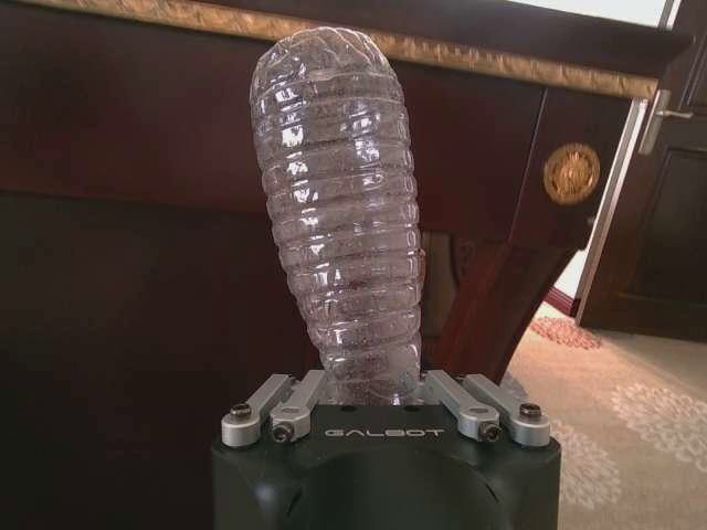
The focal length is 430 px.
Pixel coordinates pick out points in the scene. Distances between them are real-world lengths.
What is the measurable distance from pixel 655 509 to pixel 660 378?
736mm

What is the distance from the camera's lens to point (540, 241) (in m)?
0.326

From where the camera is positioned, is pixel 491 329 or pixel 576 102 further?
pixel 491 329

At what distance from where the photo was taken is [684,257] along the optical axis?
5.827ft

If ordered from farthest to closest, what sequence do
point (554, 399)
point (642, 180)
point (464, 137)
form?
point (642, 180) > point (554, 399) > point (464, 137)

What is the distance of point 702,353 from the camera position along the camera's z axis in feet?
5.813

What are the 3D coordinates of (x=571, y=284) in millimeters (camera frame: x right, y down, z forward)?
(1046, 77, 2004)

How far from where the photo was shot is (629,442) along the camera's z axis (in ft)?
3.838

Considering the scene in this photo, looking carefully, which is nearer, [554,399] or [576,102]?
[576,102]

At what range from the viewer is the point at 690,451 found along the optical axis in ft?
3.833

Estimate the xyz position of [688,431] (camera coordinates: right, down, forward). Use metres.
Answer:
(0.997, 0.479, 1.250)

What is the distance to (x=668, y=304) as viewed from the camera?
1.835m

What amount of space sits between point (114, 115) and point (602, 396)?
154.7 cm

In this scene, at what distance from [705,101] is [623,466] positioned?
138.4cm

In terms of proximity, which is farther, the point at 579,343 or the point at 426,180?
the point at 579,343

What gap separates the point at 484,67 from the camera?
0.272 metres

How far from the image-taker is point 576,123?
0.963ft

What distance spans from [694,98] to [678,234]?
1.711ft

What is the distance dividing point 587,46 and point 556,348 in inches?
63.17

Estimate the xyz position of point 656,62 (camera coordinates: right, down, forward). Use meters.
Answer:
(0.207, -0.138, 0.287)

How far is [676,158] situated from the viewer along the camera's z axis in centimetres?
165.4

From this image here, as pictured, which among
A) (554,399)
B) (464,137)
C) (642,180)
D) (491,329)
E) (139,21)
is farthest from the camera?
(642,180)

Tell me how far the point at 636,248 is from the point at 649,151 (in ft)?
1.288
